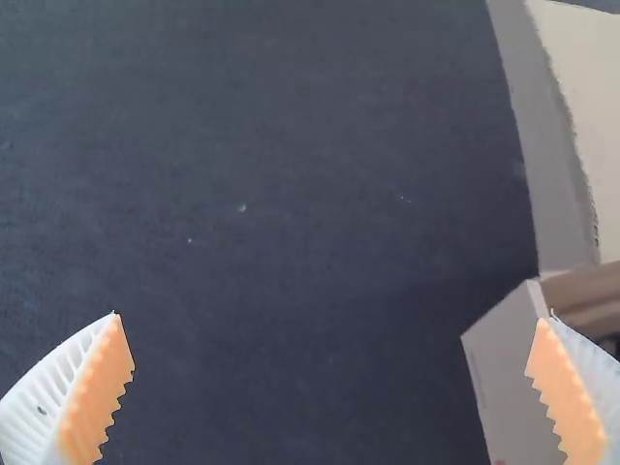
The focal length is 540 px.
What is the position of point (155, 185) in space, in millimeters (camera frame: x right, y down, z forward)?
(-107, -34, 304)

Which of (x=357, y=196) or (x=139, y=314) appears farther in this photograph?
(x=357, y=196)

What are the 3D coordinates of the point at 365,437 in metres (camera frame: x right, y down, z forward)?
(0.016, 0.100, 0.257)

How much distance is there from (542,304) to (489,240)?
0.382ft

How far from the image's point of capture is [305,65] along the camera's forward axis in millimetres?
359

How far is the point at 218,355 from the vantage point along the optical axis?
10.50 inches

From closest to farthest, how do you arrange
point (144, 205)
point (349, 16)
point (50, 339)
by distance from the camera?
point (50, 339) < point (144, 205) < point (349, 16)

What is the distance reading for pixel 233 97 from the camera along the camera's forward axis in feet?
1.11

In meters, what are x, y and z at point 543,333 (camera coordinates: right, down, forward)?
(0.051, 0.022, 0.119)

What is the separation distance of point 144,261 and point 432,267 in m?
0.16

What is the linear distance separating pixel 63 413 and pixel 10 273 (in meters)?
0.23

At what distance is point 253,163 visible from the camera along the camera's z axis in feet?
1.04

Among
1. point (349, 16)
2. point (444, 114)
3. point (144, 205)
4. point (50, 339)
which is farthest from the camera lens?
point (349, 16)

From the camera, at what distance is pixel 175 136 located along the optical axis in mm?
321

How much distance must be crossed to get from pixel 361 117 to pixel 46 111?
0.736 feet

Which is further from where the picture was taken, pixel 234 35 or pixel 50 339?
pixel 234 35

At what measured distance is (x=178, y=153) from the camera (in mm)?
315

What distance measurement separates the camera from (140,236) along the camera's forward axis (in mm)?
288

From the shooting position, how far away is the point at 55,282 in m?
0.27

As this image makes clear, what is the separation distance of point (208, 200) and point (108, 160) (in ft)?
0.25

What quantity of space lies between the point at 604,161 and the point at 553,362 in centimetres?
14.3

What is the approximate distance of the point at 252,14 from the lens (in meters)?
0.38
